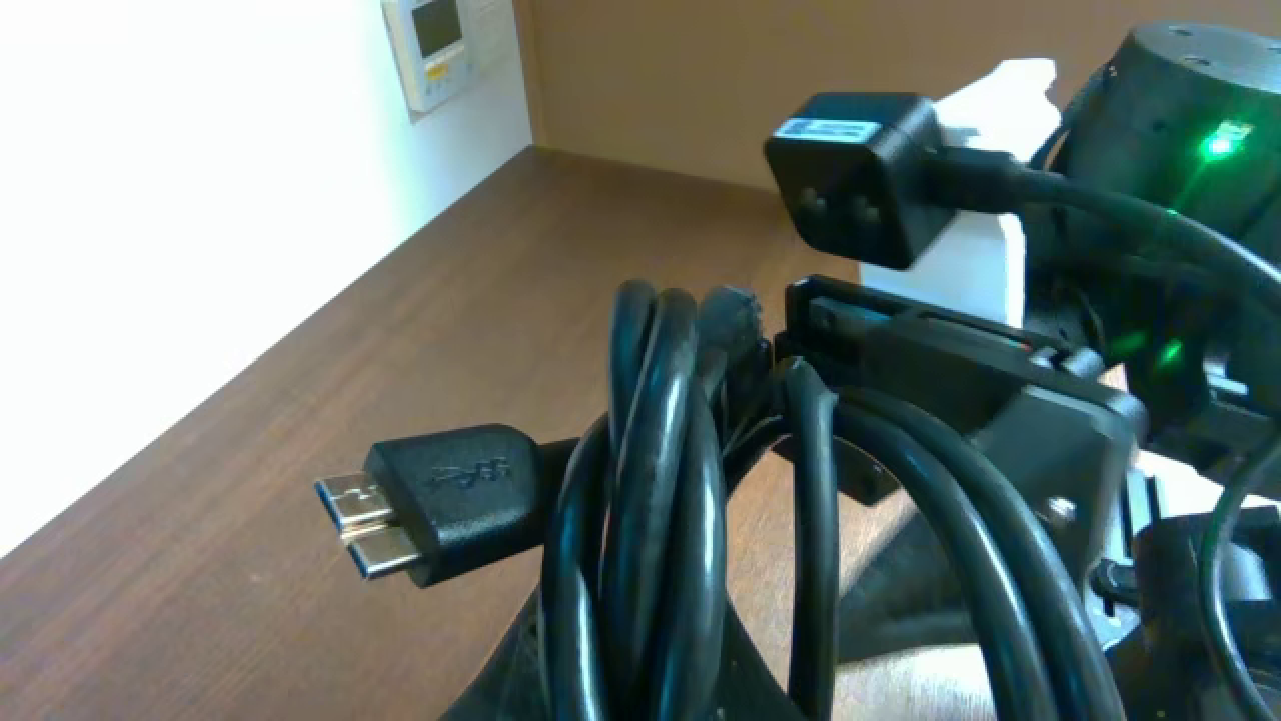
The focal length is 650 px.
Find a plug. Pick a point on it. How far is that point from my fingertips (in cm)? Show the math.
Where the fingertips would meet: pixel (635, 591), depth ≈ 9.5 cm
Plug: pixel (443, 509), depth ≈ 9.4 cm
Forward = object depth - fingertip depth = 9.4 - 9.5 = -0.1 cm
Right of the fingertips ≈ -2.8 cm
Down from the fingertips ≈ -1.2 cm
Straight-line distance = √(forward² + right² + down²) = √((-0.1)² + (-2.8)² + (-1.2)²) = 3.0 cm
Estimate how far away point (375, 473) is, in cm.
9.7
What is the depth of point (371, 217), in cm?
74.9
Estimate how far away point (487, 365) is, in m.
0.648
